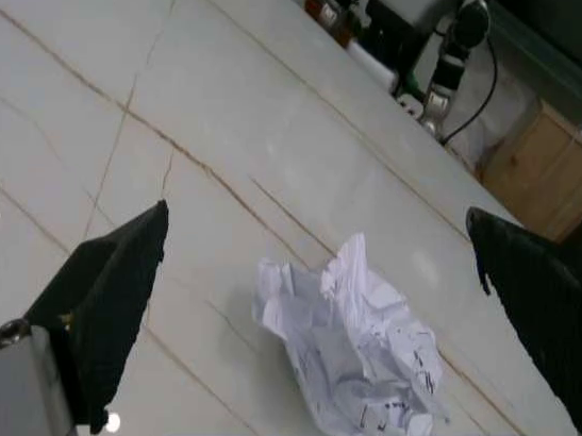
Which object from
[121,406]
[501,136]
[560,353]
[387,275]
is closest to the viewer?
[560,353]

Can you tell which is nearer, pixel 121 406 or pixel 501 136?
pixel 121 406

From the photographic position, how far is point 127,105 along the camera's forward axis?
27.5cm

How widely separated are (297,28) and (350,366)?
536mm

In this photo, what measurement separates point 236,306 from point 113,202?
0.309 feet

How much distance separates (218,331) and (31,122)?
164 millimetres

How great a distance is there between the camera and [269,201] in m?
0.294

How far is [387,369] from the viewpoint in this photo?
0.629ft

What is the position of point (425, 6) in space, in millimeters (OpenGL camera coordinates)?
(258, 305, -656)

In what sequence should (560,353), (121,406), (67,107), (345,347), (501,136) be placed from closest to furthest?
1. (560,353)
2. (121,406)
3. (345,347)
4. (67,107)
5. (501,136)

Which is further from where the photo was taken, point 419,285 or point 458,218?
point 458,218

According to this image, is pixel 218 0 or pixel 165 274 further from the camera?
pixel 218 0

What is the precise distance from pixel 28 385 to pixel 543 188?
2.006m

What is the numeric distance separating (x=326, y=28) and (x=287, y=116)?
50.9 centimetres

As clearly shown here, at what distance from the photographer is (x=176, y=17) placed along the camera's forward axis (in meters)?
0.407

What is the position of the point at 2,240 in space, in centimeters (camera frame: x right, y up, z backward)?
(-14.9, -0.9, -17.1)

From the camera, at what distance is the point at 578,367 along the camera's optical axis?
0.261 feet

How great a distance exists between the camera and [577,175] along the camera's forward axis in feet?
5.104

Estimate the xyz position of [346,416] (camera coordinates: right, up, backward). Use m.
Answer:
(0.031, -0.083, -0.193)

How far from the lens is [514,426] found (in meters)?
0.277

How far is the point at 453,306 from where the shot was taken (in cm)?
33.6

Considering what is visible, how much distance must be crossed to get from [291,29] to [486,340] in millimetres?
463

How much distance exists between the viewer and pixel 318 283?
0.184 m
